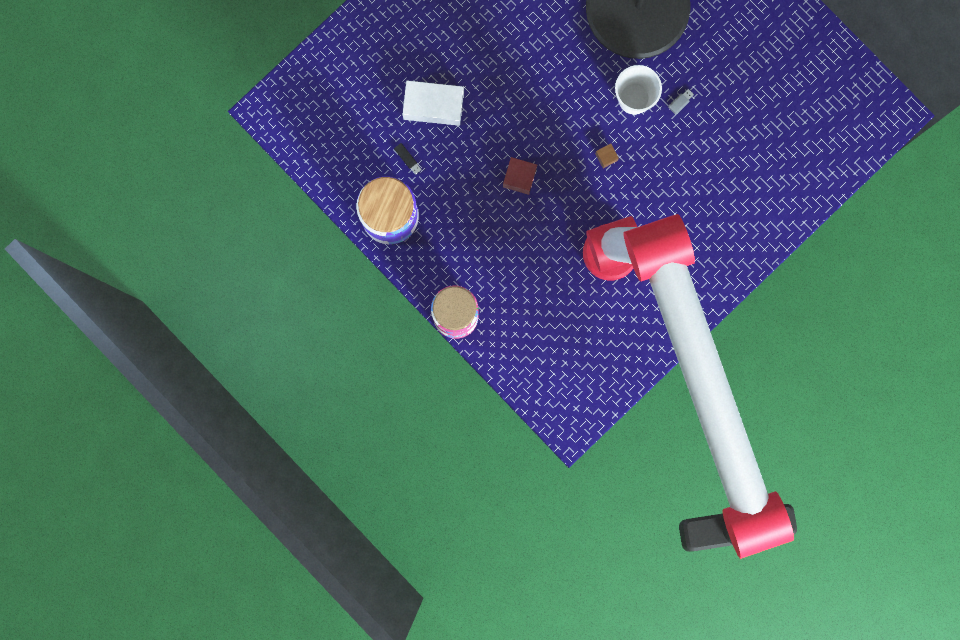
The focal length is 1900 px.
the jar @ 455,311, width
About 0.07 meters, judging by the image.

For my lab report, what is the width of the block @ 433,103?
roughly 0.06 meters

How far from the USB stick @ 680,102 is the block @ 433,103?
Estimated: 0.37 meters.

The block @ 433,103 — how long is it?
About 0.09 meters.

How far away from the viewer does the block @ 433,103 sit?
2.83 meters or so.

